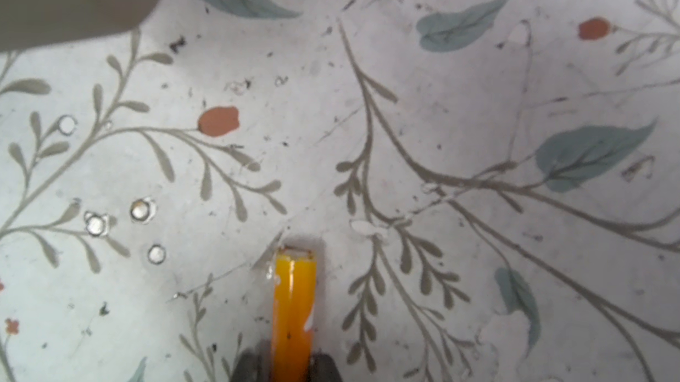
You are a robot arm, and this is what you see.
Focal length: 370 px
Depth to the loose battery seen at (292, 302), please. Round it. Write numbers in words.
nine centimetres
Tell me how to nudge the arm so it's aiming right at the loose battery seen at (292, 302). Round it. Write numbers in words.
right by zero centimetres / up by two centimetres
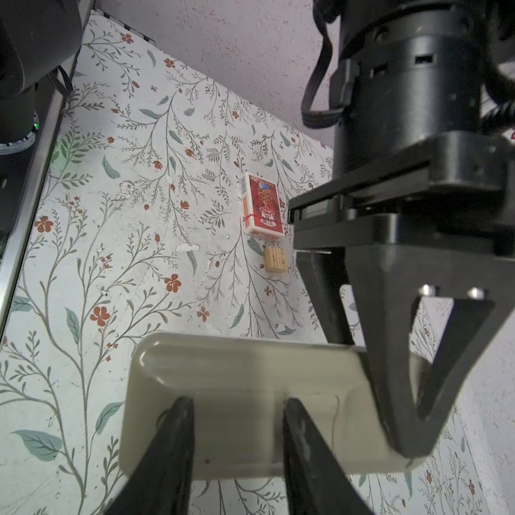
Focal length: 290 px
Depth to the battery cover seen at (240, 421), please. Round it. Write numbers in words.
ten centimetres
